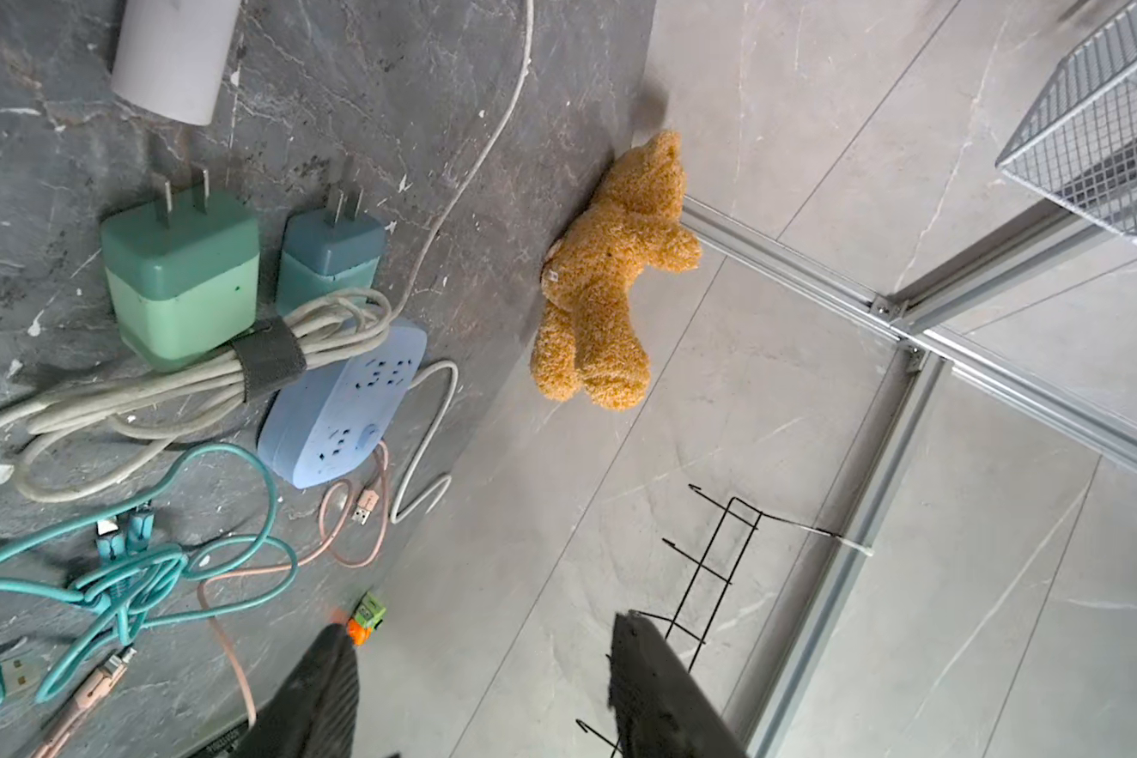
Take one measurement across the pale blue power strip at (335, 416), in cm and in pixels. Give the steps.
True span ≈ 10.9 cm
Opposite edges: (265, 463), (420, 362)
Span in pixels = √((420 − 265)² + (463 − 362)²) = 185 px
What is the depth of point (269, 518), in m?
0.330
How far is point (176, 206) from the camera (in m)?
0.180
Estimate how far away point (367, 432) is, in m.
0.349
